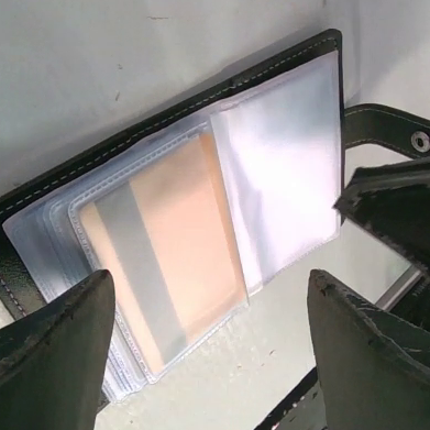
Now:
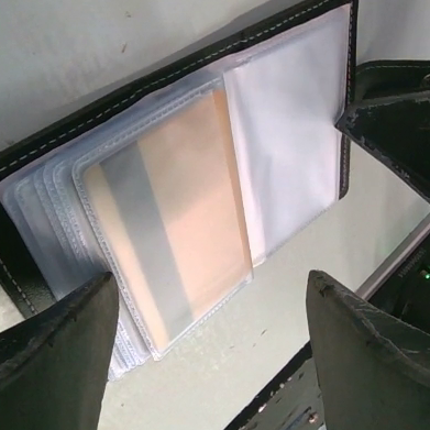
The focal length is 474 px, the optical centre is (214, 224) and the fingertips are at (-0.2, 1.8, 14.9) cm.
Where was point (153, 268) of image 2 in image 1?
[146, 298]
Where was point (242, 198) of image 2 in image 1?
[233, 230]
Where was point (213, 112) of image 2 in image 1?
[201, 153]
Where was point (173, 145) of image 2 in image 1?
[163, 184]
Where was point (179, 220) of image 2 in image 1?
[171, 252]
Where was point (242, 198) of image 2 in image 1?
[233, 230]
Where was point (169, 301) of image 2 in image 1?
[163, 328]
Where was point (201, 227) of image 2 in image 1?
[193, 258]
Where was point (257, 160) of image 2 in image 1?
[248, 195]
